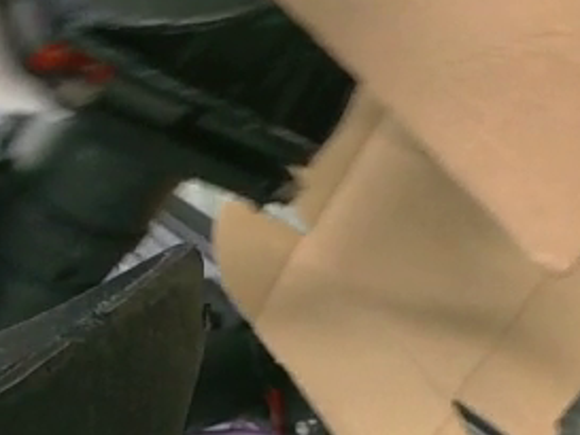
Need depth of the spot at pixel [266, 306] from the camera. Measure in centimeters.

The camera sees the spot at pixel [266, 306] at a depth of 38 centimeters.

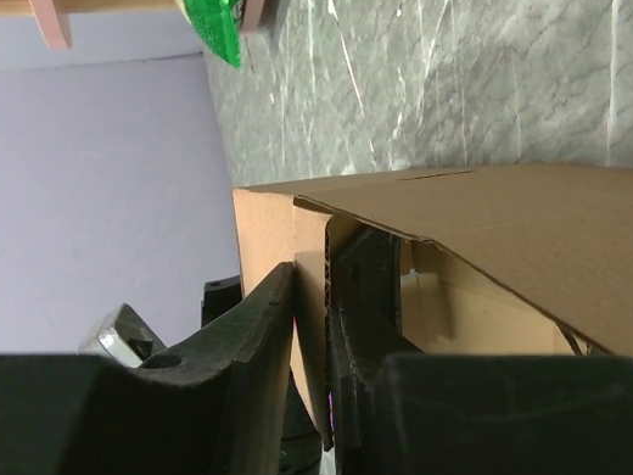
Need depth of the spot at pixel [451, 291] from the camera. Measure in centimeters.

The camera sees the spot at pixel [451, 291] at a depth of 25 centimeters.

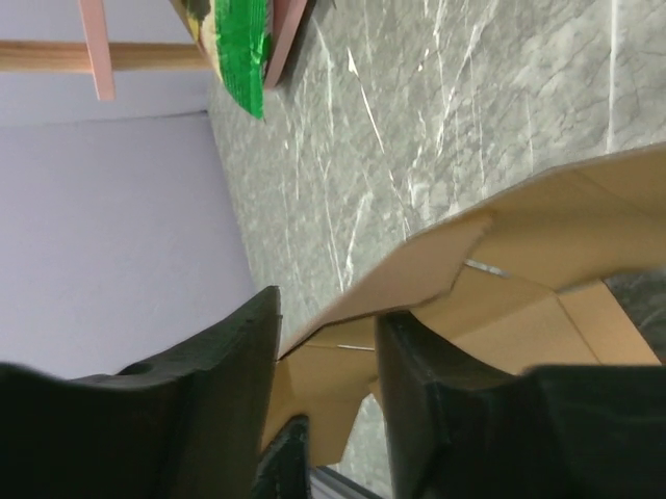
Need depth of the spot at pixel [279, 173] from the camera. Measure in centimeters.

The camera sees the spot at pixel [279, 173] at a depth of 54 centimeters.

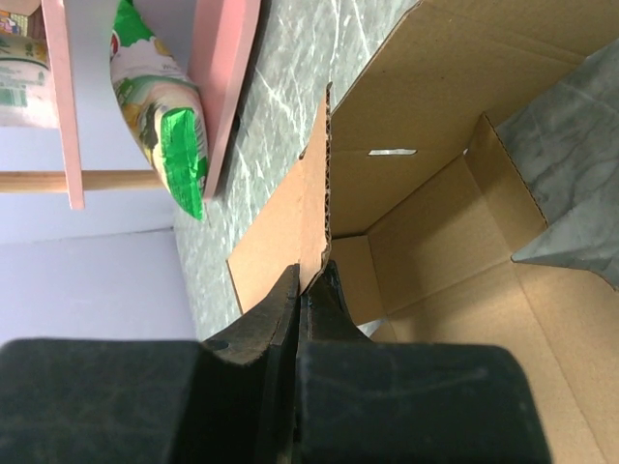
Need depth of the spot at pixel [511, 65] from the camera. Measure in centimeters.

The camera sees the spot at pixel [511, 65] at a depth of 14 centimeters.

